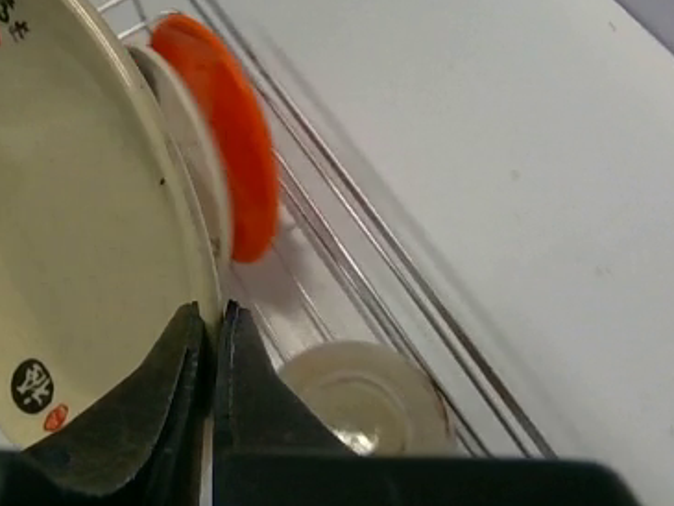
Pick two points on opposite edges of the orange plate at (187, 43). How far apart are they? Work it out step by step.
Physical size: about 13.3 cm
Opposite edges: (183, 14), (270, 244)
Size in pixels = sqrt((270 - 183)^2 + (244 - 14)^2) = 246 px
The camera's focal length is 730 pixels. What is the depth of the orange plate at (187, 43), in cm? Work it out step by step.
Distance = focal length * physical size / size in pixels = 730 * 13.3 / 246 = 39.5 cm
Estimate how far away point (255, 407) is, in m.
0.09
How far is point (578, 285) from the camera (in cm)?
45.4
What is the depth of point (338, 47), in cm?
53.7
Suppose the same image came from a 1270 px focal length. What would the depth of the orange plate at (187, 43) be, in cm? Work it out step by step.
Distance = focal length * physical size / size in pixels = 1270 * 13.3 / 246 = 68.7 cm
